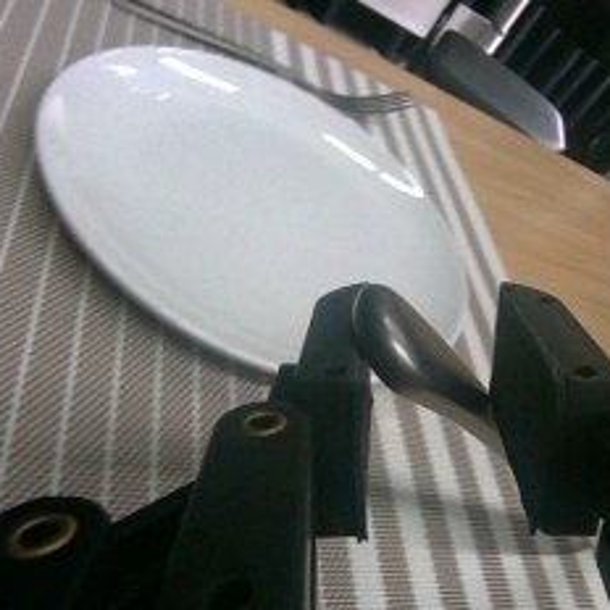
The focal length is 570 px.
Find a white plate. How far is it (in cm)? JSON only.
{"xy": [240, 206], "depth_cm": 26.0}
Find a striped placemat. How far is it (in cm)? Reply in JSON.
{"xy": [14, 393], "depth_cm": 16.1}
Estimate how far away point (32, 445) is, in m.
0.155
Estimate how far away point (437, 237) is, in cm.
31.5
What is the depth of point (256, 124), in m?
0.304
